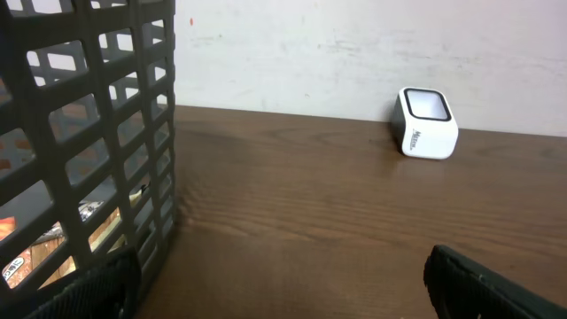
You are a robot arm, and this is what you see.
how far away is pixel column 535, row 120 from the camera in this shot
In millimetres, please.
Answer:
Looks like 591 millimetres.
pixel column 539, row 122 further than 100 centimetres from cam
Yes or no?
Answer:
No
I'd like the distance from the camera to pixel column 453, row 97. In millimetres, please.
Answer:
The depth is 569 millimetres.
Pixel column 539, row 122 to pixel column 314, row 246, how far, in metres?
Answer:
Estimated: 0.600 metres.
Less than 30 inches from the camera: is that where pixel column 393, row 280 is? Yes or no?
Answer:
Yes
